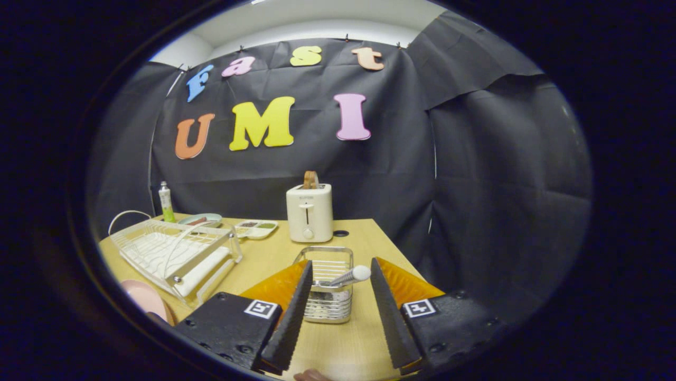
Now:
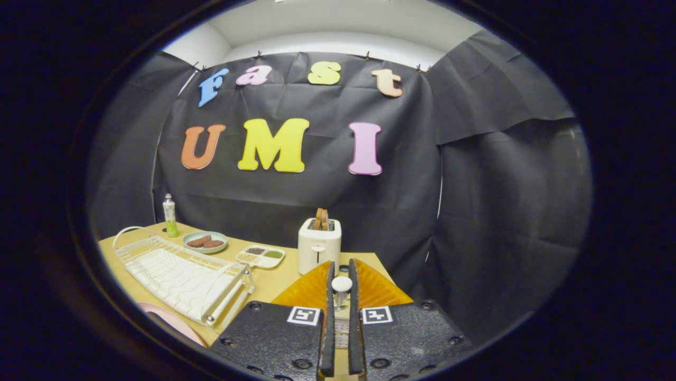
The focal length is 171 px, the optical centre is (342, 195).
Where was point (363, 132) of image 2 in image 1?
[347, 101]
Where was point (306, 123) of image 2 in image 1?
[292, 99]
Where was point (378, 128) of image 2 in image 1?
[362, 97]
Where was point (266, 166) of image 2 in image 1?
[256, 143]
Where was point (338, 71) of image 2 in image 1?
[319, 53]
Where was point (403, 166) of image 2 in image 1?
[393, 132]
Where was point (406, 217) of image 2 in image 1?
[402, 182]
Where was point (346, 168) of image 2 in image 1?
[335, 135]
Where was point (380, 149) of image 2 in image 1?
[367, 116]
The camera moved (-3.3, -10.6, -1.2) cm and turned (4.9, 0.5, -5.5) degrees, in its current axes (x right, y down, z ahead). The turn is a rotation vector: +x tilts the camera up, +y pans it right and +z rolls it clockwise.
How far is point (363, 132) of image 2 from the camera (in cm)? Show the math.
In image 1: (347, 101)
Lens distortion: too large to triangulate
Depth ≈ 80.3 cm
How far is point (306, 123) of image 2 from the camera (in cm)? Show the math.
In image 1: (292, 99)
Lens distortion: too large to triangulate
Depth ≈ 77.3 cm
